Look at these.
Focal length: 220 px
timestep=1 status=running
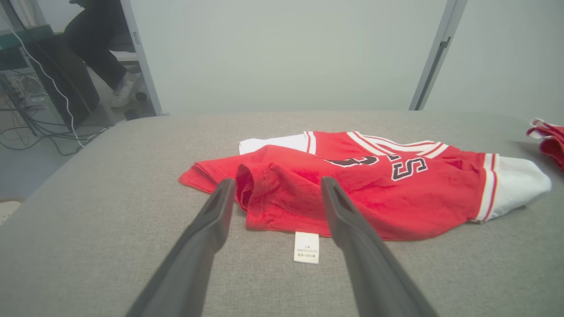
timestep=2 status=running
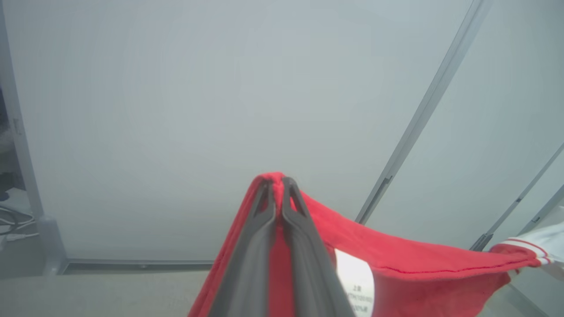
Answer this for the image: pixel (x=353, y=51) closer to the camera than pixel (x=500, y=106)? yes
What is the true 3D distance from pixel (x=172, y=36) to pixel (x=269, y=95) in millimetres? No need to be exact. I'd say 188 millimeters.
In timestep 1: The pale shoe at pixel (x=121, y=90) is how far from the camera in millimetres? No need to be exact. Roughly 1539 millimeters.
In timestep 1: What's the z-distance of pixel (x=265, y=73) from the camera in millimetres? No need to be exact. Around 757 millimeters.
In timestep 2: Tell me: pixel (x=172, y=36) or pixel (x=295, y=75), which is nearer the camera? Pixel (x=172, y=36), by the look of it.
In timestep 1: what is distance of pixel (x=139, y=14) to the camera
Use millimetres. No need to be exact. 629 millimeters or so.
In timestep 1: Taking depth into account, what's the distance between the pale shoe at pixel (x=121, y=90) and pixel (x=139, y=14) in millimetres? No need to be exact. Close to 1175 millimeters.
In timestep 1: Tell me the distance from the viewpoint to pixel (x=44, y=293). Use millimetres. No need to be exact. 198 millimeters, roughly.
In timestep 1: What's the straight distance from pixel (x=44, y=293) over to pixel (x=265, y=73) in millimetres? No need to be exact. Looks like 745 millimeters.
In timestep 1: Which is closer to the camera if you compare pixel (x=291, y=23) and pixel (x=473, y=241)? Closer: pixel (x=473, y=241)
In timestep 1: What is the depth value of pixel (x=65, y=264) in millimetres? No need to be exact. Close to 219 millimeters.
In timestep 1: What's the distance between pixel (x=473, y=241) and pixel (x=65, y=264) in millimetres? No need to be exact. Around 453 millimeters.
